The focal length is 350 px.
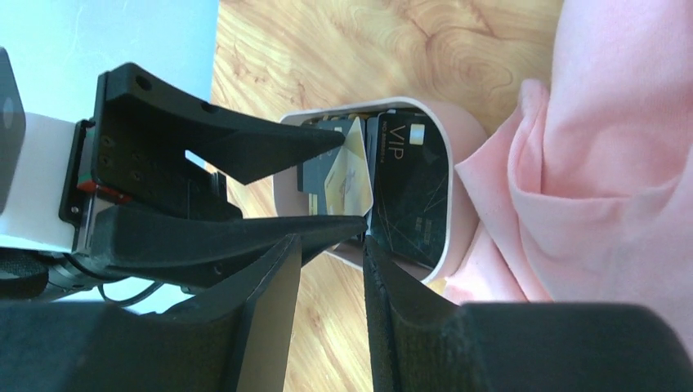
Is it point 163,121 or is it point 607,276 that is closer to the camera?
point 607,276

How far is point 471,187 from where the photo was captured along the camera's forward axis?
0.147 m

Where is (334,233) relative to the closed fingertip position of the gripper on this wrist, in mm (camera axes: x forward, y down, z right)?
(34, 1, 1)

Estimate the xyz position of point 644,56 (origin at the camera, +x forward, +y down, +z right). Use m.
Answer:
(0.103, -0.041, 0.089)

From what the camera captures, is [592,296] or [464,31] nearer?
[592,296]

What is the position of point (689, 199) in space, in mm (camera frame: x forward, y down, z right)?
(91, 2, 91)

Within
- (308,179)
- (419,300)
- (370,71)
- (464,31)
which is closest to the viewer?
(419,300)

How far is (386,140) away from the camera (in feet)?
0.695

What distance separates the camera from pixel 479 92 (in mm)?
188

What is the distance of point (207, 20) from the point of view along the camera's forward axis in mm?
555

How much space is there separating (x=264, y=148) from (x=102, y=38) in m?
0.474

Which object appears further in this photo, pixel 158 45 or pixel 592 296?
pixel 158 45

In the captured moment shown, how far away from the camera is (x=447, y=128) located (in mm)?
153

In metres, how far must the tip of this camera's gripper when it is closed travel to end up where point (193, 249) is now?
0.056

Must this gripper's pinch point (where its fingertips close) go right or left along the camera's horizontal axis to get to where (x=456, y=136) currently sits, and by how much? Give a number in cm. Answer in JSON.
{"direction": "right", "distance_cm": 5.5}

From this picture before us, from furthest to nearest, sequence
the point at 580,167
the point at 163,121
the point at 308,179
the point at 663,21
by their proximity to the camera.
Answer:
the point at 308,179 → the point at 163,121 → the point at 580,167 → the point at 663,21

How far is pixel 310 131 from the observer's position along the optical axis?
203mm

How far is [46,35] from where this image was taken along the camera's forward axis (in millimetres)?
475

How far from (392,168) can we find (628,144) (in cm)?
11.6

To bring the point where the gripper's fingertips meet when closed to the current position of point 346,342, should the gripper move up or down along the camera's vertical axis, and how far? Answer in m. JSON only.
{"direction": "down", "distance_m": 0.114}

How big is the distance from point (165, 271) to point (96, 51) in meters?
0.526

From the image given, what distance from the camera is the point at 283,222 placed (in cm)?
16.9

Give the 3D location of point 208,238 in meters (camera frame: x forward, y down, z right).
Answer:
(0.148, 0.019, -0.057)

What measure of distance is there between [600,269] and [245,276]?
11.1 centimetres

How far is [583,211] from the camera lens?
0.117 metres

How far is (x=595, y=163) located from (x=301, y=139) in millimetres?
138
